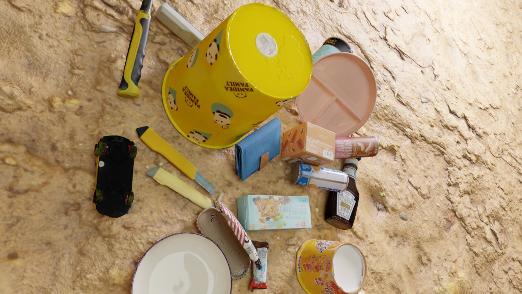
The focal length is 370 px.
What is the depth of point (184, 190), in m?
0.751
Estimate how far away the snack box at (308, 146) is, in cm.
91.8
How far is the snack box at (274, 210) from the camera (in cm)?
84.3
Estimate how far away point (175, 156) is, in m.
0.759
